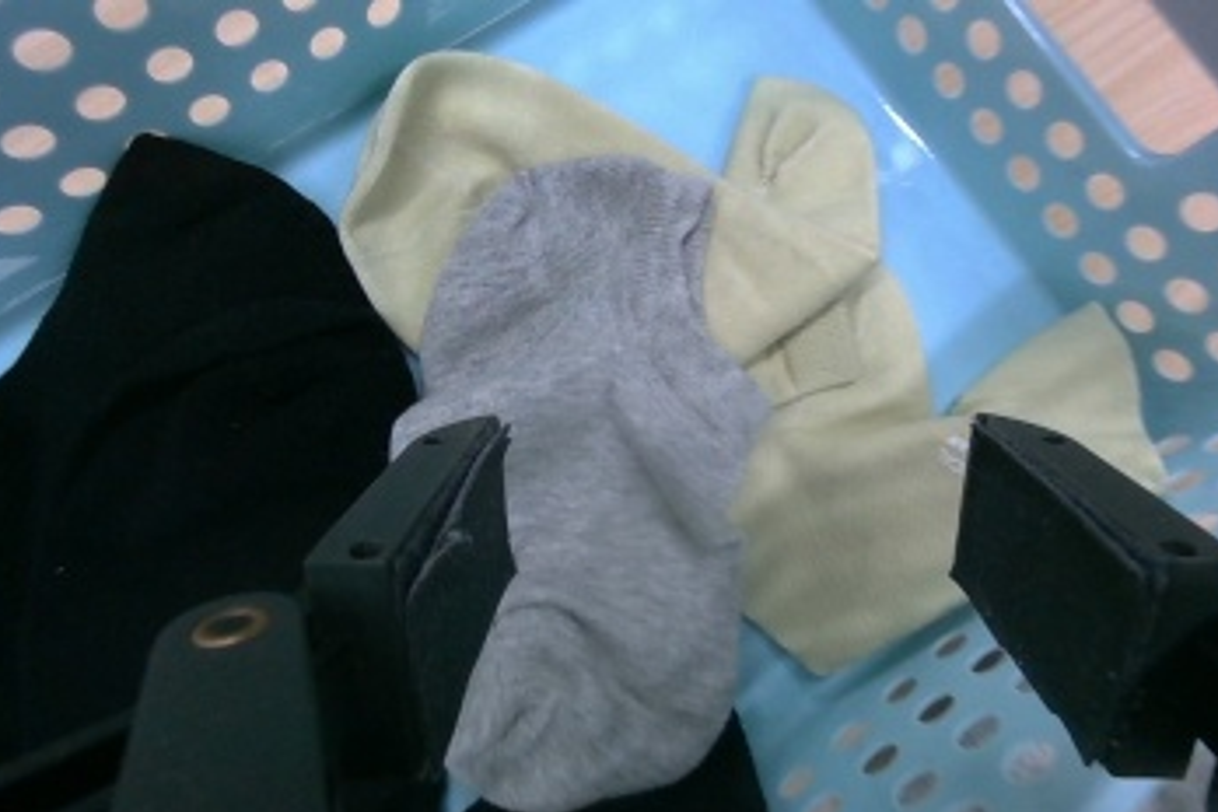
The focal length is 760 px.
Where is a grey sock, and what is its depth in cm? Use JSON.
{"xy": [572, 348], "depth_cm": 17.1}
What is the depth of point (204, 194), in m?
0.168
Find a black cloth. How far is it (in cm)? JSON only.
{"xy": [145, 477], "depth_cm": 15.8}
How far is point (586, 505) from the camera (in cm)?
17.0
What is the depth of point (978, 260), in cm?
20.6
